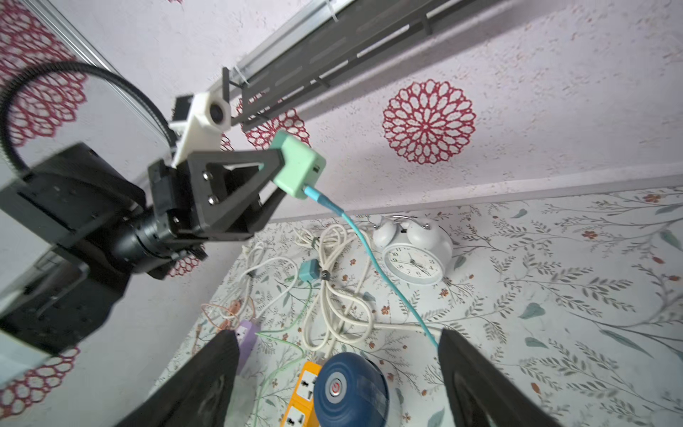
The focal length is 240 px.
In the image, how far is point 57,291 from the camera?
192mm

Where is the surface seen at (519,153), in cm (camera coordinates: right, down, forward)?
(33.7, -9.6, 44.2)

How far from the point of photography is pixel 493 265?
1.307 feet

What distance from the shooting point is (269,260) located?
738mm

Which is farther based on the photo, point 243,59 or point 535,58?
point 243,59

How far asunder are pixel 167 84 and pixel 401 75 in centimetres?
61.2

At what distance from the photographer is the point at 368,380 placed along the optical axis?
0.941 feet

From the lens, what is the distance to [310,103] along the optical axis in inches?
20.71

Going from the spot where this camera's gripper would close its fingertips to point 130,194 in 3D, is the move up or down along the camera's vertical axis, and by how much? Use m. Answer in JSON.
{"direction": "up", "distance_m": 0.062}

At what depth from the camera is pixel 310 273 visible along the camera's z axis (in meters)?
0.578

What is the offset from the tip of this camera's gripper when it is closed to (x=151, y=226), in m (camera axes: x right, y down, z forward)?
(-0.163, -0.037, 0.112)

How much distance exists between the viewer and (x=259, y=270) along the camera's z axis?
0.749 metres

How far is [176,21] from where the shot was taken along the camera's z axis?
49.3 cm

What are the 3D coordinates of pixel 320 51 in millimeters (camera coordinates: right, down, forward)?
(-27, -215, 350)

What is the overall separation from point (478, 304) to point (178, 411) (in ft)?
1.360

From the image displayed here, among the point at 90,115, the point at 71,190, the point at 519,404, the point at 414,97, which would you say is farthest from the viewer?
the point at 90,115

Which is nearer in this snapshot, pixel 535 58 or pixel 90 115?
pixel 535 58

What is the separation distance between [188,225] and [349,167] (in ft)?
1.514

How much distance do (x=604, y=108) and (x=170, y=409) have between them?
0.560 m

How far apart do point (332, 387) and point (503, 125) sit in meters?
0.469

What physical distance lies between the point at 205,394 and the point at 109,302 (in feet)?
0.719

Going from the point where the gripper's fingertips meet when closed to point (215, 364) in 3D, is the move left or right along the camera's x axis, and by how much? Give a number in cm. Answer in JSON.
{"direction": "left", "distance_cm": 4.2}

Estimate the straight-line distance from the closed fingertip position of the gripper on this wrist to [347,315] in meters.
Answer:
0.413

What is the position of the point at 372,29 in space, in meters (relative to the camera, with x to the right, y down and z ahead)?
(0.042, -0.211, 0.301)

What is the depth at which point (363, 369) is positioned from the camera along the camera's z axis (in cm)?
29.4

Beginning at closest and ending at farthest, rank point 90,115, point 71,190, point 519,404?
point 519,404
point 71,190
point 90,115

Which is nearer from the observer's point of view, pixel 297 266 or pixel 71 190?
pixel 71 190
